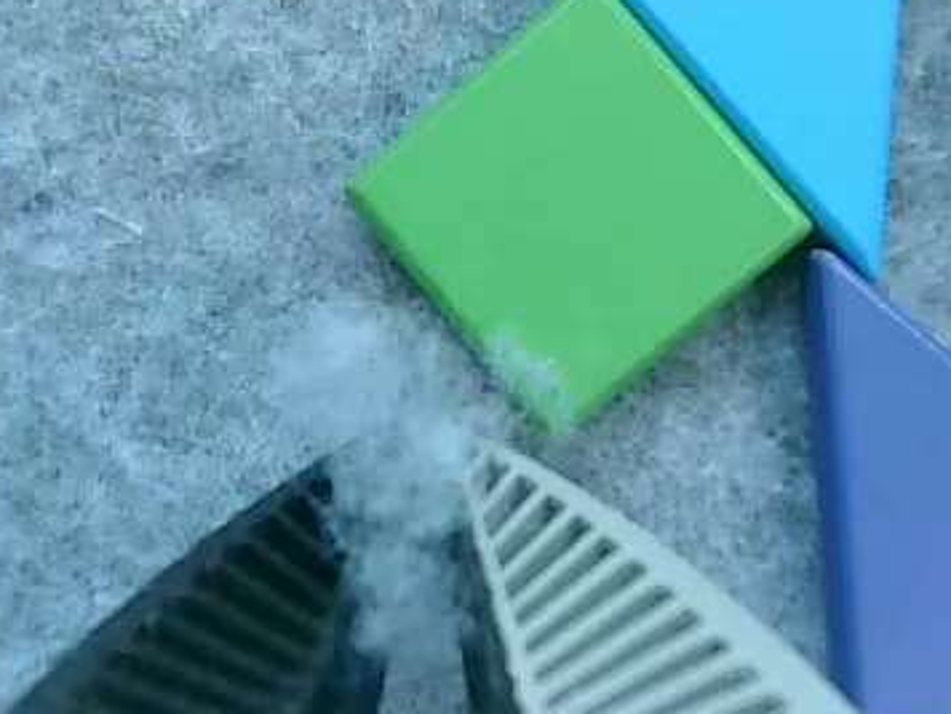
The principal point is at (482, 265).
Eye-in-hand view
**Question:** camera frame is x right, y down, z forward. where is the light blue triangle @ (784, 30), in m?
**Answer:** 0.030, -0.024, 0.121

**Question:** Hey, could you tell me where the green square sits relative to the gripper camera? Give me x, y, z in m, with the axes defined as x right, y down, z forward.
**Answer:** 0.009, -0.006, 0.121

